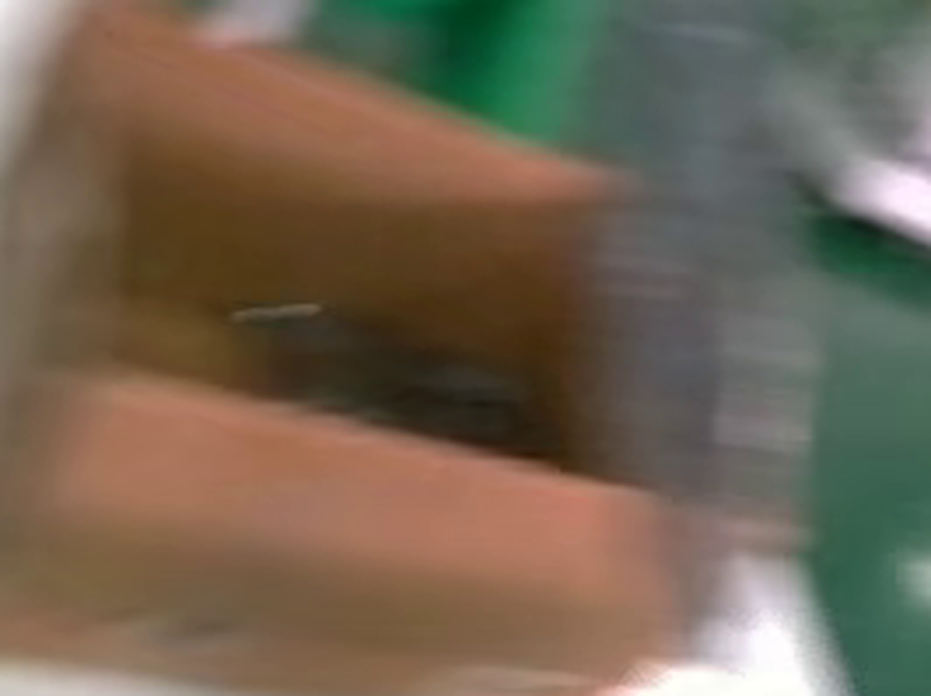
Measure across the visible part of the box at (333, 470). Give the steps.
Real size ≈ 29.0 cm
Edges: (303, 693), (386, 90)
Size in the image = √((386 − 303)² + (693 − 90)²) = 609 px
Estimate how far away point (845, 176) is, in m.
3.238
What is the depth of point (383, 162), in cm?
68.7
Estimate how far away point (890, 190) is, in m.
3.240
